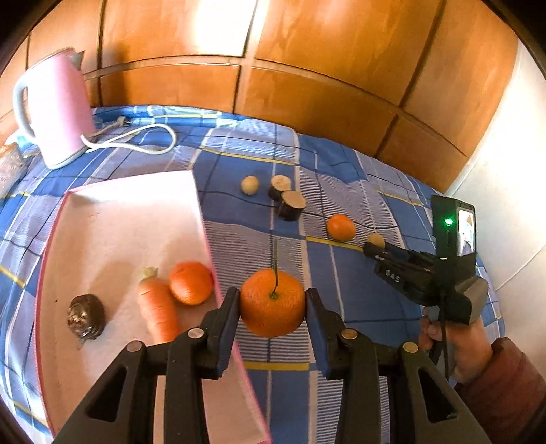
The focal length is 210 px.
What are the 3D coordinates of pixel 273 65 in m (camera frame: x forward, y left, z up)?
(0.332, -0.005, 0.365)

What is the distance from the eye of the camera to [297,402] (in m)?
0.138

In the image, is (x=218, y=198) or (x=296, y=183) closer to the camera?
(x=218, y=198)

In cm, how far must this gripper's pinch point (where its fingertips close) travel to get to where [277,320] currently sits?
2.9

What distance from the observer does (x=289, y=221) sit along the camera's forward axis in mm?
279

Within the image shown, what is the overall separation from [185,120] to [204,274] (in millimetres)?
405

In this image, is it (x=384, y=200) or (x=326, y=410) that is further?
(x=384, y=200)

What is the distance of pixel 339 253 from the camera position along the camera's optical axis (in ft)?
0.863

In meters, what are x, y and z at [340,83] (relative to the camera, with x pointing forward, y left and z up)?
(0.358, -0.155, 0.345)

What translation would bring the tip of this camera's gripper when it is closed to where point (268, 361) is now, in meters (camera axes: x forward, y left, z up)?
(0.028, 0.003, -0.072)

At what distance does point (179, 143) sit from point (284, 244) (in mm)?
268

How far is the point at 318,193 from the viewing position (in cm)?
32.8

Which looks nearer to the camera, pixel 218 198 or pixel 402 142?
pixel 218 198

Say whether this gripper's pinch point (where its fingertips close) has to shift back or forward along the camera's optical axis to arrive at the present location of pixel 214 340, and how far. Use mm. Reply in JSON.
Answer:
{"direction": "back", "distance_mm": 59}

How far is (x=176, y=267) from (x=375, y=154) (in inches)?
22.14

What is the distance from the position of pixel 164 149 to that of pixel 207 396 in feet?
1.170

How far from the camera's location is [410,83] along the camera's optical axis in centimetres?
32.2

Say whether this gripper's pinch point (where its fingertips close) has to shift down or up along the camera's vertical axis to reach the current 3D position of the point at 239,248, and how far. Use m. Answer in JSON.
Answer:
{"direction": "up", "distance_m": 0.023}

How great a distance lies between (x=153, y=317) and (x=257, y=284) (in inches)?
3.66

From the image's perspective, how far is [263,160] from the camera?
350mm

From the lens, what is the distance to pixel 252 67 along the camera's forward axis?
33.5cm

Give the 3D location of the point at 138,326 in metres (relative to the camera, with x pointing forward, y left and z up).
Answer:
(0.146, 0.117, -0.078)

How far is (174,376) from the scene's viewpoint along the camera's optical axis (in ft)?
0.164

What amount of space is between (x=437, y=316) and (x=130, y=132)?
589 millimetres

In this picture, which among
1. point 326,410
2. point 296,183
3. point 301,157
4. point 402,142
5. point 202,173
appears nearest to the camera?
point 326,410

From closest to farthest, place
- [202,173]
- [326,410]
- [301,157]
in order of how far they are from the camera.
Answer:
[326,410], [202,173], [301,157]

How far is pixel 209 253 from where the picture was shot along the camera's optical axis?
0.182 meters
